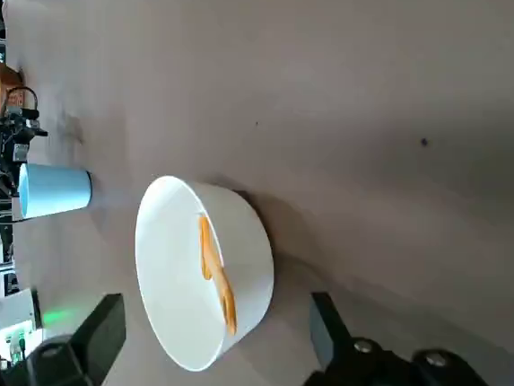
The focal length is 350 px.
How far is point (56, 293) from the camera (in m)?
0.762
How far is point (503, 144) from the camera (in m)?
0.120
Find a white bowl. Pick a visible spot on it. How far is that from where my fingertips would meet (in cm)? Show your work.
Where the fingertips would meet: pixel (219, 297), depth ≈ 15.6 cm
White bowl: pixel (182, 306), depth ≈ 24.9 cm
Forward = object depth - fingertip depth = 24.9 - 15.6 = 9.3 cm
Right of the fingertips ≈ -3.2 cm
Down from the fingertips ≈ 4.0 cm
Total distance = √(forward² + right² + down²) = √(9.3² + (-3.2)² + 4.0²) = 10.6 cm
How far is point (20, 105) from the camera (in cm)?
103.2
